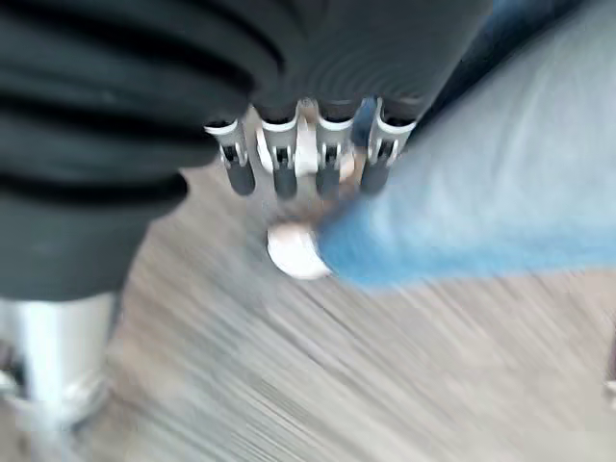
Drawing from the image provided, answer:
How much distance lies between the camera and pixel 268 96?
0.08 metres

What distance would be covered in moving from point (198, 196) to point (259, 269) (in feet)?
0.65

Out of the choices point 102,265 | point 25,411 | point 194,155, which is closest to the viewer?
point 194,155

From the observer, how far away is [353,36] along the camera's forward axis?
64 mm

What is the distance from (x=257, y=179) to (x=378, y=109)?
587 millimetres

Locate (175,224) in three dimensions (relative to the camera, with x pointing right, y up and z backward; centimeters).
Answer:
(-23.6, 4.2, -60.8)

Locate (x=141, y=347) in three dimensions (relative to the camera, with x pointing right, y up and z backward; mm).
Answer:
(-288, -193, -576)

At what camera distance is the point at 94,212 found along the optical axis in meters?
0.10

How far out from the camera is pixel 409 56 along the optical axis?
71 mm

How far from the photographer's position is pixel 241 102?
0.231 feet

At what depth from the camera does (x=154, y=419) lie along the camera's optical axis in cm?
57.0

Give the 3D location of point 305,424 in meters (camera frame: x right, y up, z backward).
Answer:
(0.028, -0.413, -0.704)

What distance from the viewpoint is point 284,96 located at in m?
0.08

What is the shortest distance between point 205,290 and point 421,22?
2.021 ft

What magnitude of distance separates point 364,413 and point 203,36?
0.86 m

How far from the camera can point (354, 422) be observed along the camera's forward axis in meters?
0.75

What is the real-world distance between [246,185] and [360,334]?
2.180 feet

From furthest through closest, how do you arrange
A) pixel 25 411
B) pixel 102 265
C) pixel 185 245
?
pixel 185 245 → pixel 25 411 → pixel 102 265

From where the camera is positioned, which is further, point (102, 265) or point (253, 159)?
point (253, 159)

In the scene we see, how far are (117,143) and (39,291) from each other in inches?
3.47

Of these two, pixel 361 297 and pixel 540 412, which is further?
pixel 540 412

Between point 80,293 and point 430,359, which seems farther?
point 430,359

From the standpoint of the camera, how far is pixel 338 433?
733 mm
